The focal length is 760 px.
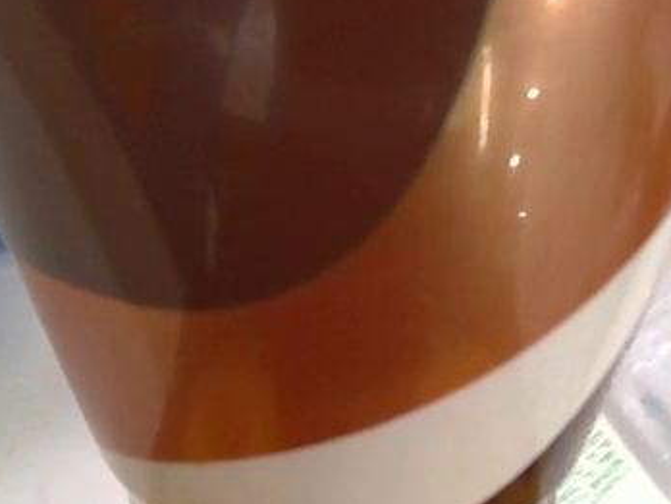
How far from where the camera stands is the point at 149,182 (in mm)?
42

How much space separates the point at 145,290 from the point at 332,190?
1.3 centimetres

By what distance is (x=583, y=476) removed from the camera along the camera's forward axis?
0.165 meters

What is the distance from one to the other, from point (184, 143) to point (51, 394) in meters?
0.189

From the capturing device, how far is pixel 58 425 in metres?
0.207

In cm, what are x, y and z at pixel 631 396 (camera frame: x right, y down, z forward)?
(9.6, 4.7, 24.2)

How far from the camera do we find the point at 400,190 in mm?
40

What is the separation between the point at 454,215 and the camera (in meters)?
0.041

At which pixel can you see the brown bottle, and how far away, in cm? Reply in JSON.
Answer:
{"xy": [332, 252], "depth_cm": 4.1}

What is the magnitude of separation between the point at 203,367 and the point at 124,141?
0.54 inches

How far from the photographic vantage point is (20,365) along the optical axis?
210 mm

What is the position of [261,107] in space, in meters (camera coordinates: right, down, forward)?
(-0.004, -0.007, 0.039)

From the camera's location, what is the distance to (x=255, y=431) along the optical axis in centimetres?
4.6

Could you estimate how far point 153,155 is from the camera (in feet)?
0.134
